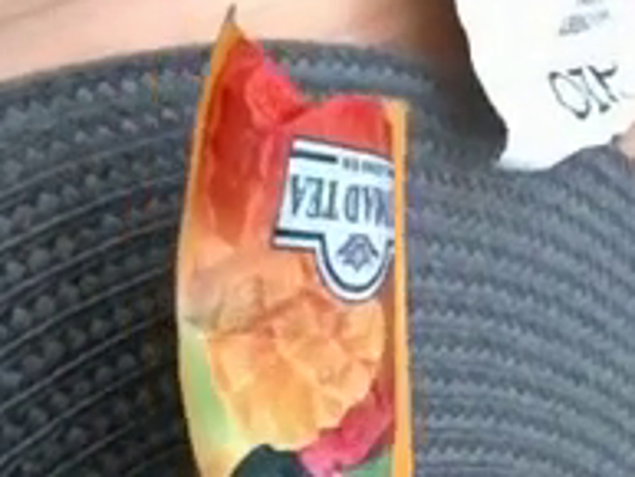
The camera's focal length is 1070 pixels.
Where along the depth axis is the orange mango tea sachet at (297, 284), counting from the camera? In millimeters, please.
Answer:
123 mm
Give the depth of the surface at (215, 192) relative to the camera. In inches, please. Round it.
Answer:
5 in
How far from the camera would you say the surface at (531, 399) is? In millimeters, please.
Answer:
185 mm
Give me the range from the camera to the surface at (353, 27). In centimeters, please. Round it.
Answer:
17 cm
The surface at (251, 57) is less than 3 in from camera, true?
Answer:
No
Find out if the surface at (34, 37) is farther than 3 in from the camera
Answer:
Yes
